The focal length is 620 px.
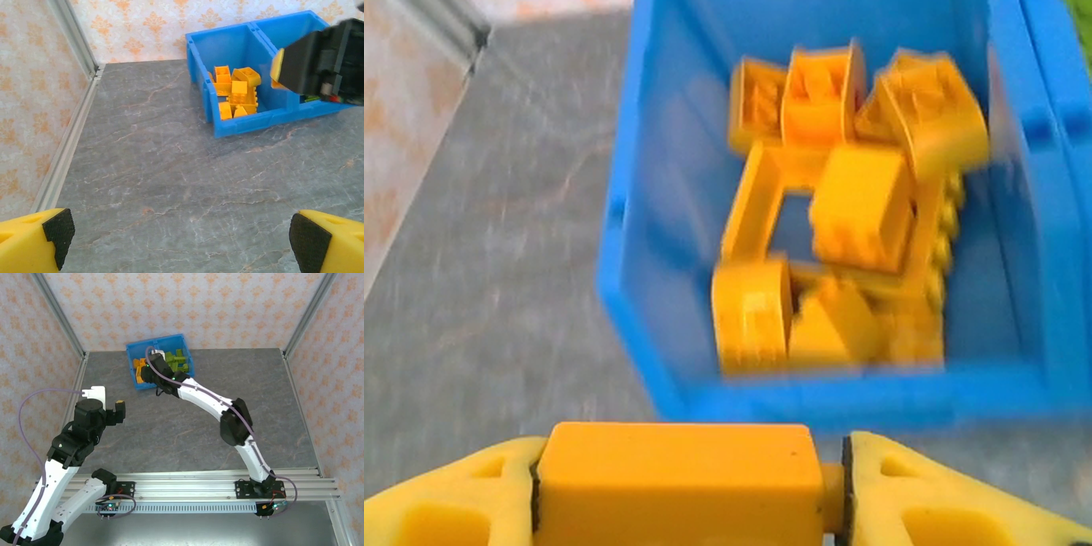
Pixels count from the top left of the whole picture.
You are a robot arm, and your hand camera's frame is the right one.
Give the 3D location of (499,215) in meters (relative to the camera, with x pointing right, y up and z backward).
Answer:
(-0.158, 0.040, -0.422)

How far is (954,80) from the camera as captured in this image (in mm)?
271

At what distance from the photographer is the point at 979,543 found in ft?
0.222

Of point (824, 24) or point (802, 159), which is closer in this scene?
point (802, 159)

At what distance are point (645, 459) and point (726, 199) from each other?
0.253 meters

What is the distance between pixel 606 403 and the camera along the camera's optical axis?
33.1cm

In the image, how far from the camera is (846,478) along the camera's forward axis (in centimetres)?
8.1

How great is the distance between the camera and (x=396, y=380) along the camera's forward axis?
0.394 metres

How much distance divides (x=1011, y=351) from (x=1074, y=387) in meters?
0.064

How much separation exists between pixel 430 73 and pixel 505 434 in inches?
14.68

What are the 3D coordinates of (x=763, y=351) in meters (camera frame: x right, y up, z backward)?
(0.015, -0.033, -0.268)

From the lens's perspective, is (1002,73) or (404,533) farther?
(1002,73)

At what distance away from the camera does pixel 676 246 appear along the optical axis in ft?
0.857

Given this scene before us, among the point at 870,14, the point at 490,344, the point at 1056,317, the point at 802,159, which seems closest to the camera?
the point at 1056,317

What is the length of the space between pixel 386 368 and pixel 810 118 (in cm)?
31.5

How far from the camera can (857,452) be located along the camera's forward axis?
0.087 metres

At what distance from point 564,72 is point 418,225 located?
159 millimetres

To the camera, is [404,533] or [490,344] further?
[490,344]

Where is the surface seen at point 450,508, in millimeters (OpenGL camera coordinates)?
(-31, -26, -69)

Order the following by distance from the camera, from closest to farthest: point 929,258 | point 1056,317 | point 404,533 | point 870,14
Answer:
point 404,533 → point 1056,317 → point 929,258 → point 870,14

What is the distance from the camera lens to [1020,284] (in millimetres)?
242

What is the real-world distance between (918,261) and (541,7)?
0.418m

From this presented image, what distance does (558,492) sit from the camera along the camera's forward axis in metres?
0.075
